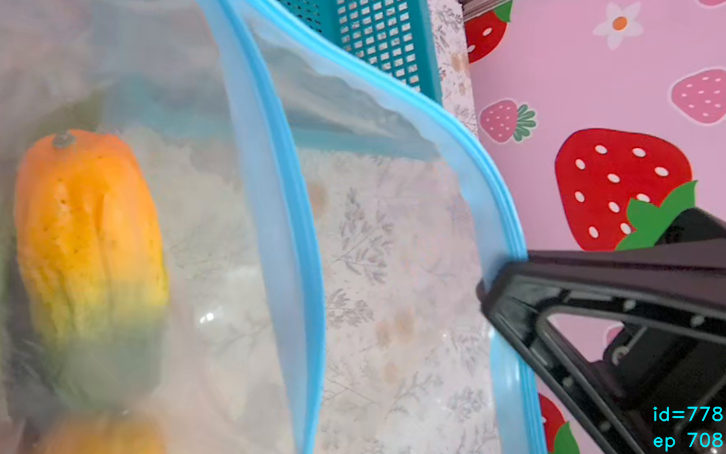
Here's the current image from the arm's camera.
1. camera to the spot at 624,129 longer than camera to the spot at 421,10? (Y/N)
Y
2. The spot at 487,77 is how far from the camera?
It's 92.3 centimeters away.
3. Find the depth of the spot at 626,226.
That's 78.7 centimeters.
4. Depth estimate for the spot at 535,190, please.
Looks like 86.6 centimeters.
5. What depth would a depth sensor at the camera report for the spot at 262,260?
Close to 10.9 centimeters.
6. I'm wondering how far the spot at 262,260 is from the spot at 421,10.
I get 50.2 centimeters.
